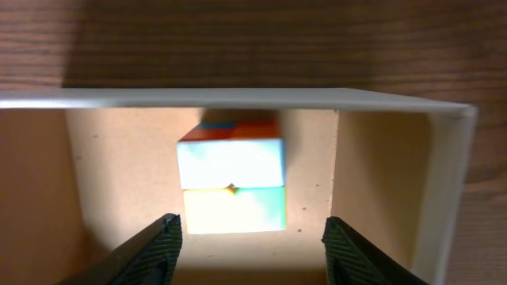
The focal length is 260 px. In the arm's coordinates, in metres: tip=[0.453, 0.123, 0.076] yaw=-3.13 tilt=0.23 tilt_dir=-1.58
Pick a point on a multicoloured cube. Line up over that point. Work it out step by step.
Multicoloured cube: pixel (230, 151)
Going straight down, the gripper lands at: (250, 201)
Gap right in the picture ≈ -0.010 m
Gap up in the picture ≈ 0.025 m
Picture right, in the arm's axes = (cos(yaw), sin(yaw)) = (cos(-3.13), sin(-3.13)) = (-1.000, -0.012)
Picture up, in the arm's axes = (-sin(yaw), cos(yaw)) = (0.012, -1.000)
Move = gap right × picture right + gap up × picture up = -0.010 × (-1.000, -0.012) + 0.025 × (0.012, -1.000) = (0.010, -0.025) m
Target = tip + move = (0.453, 0.123) + (0.010, -0.025) = (0.463, 0.098) m
Distance to move = √(0.010² + (-0.025)²) = 0.027 m
Lined up before the move (within 0.02 m)? 0.027 ≥ 0.02, so no
